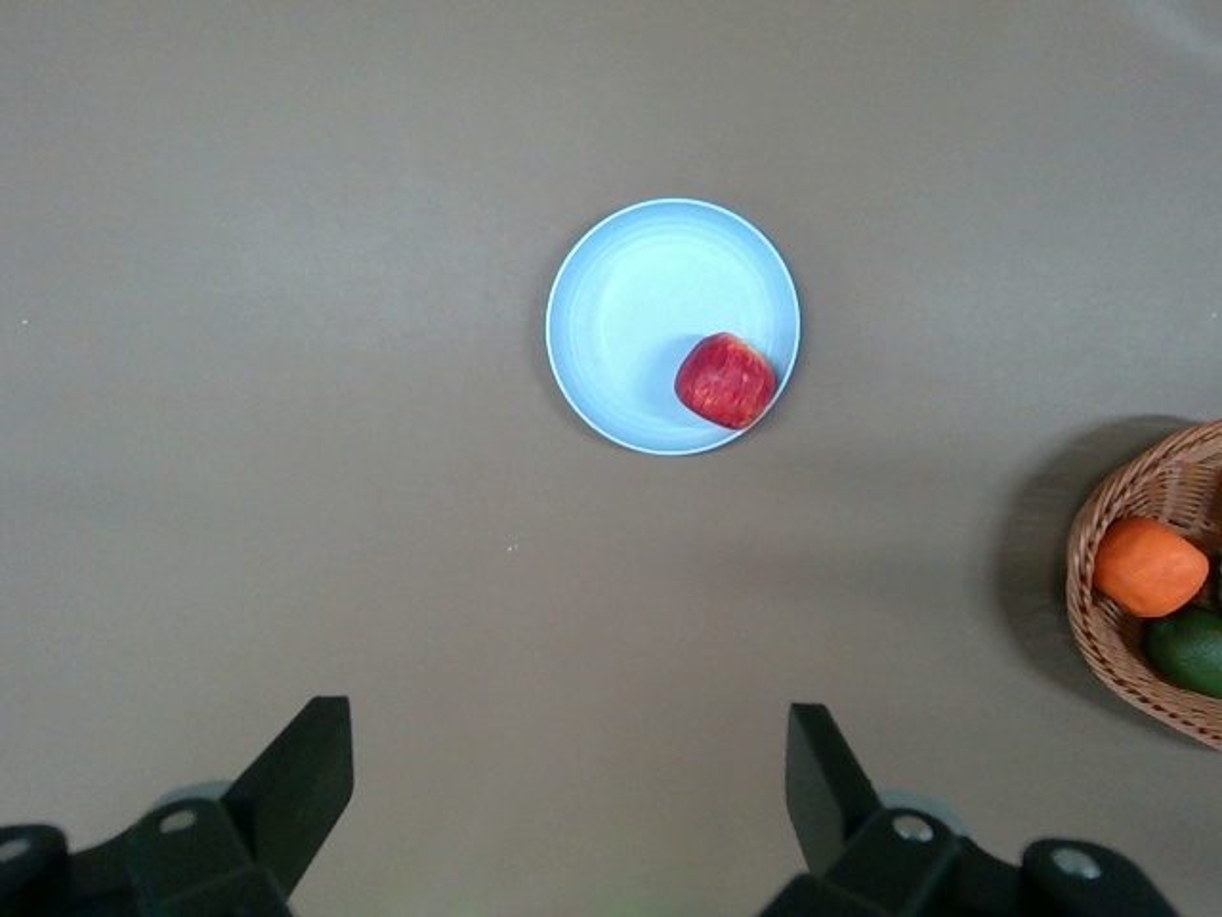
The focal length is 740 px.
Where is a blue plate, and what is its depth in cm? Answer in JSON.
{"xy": [621, 325], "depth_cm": 59.9}
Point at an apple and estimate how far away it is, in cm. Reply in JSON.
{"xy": [726, 379], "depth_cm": 55.8}
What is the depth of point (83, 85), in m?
0.590
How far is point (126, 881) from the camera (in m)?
0.096
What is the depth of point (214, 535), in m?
0.643
